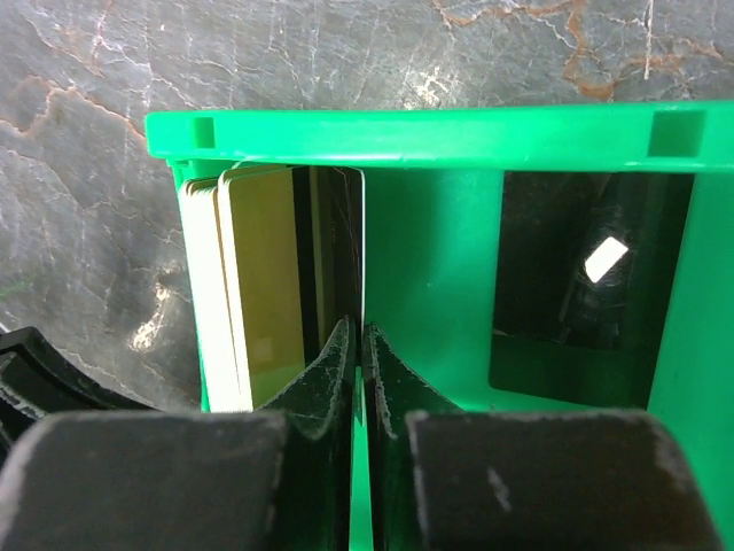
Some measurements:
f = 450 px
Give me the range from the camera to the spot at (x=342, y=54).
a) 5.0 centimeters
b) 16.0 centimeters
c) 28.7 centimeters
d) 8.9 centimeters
b)
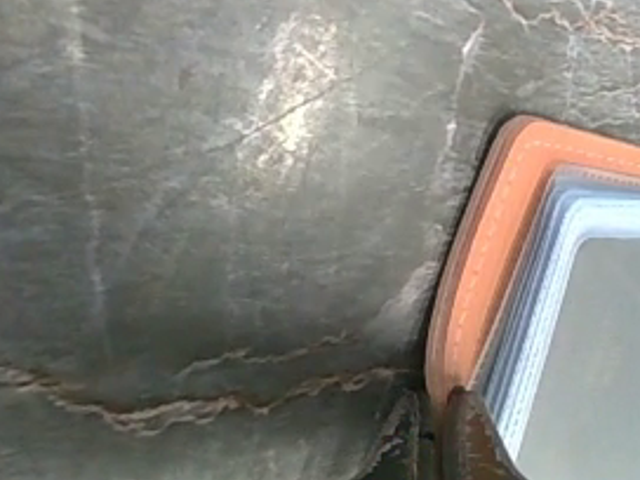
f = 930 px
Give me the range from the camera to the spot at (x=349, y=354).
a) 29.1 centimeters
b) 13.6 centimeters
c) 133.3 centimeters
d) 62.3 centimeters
b)
